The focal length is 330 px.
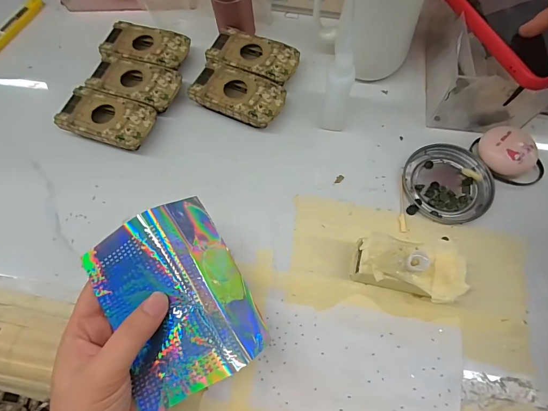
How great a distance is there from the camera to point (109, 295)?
0.234m

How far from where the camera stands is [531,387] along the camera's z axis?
9.64 inches

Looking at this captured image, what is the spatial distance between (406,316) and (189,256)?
18.0 centimetres

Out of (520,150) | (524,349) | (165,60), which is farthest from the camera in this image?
(165,60)

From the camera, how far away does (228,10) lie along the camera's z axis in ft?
1.205

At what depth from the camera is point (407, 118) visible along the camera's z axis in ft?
1.127

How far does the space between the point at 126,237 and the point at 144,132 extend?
138 millimetres

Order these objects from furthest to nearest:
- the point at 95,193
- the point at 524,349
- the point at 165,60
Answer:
the point at 165,60, the point at 95,193, the point at 524,349

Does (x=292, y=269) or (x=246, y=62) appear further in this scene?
(x=246, y=62)

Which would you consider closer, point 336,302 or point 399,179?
point 336,302

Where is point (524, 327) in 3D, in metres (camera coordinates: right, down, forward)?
(0.199, 0.096, 0.261)

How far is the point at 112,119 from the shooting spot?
1.096 ft

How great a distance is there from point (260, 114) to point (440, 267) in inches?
8.36

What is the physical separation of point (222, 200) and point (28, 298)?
190 mm

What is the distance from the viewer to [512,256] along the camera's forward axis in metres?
0.282

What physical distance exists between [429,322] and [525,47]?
0.277 metres

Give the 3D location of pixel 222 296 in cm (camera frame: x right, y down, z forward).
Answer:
(-3.5, 6.3, 22.8)

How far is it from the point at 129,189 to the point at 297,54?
22.8 cm

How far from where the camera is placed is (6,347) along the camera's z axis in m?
0.267

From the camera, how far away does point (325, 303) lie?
275 mm

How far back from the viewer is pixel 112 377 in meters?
0.196

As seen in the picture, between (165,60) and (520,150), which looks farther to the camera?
(165,60)

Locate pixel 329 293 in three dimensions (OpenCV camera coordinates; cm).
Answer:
(4.7, 7.4, 27.8)
